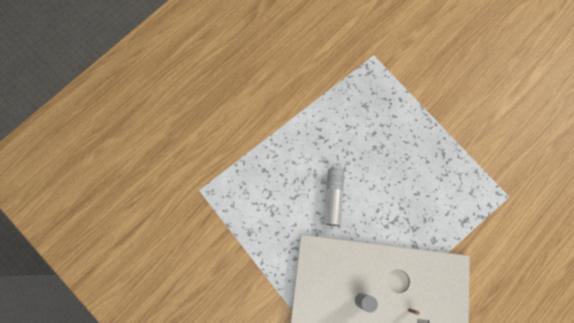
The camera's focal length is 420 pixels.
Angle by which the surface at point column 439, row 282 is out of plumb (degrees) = 90
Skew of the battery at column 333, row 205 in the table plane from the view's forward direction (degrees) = 5
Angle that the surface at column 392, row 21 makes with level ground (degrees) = 0
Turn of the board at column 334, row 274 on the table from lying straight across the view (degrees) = 7
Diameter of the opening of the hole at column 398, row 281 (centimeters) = 3
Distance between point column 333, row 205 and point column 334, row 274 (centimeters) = 8
